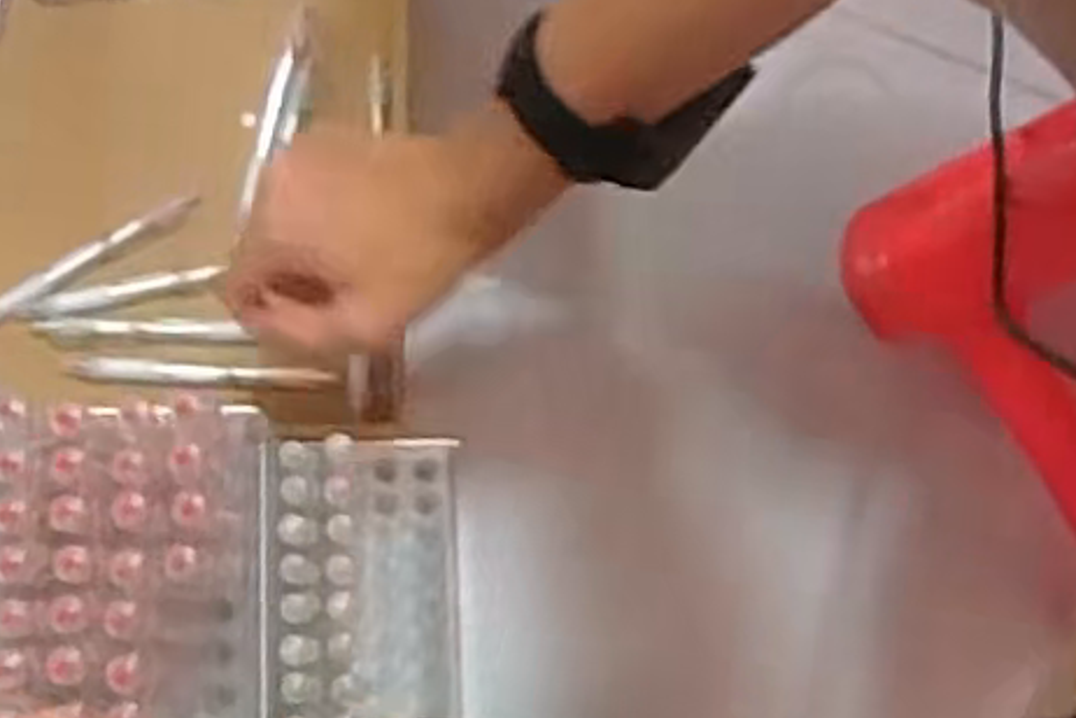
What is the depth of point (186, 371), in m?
0.734
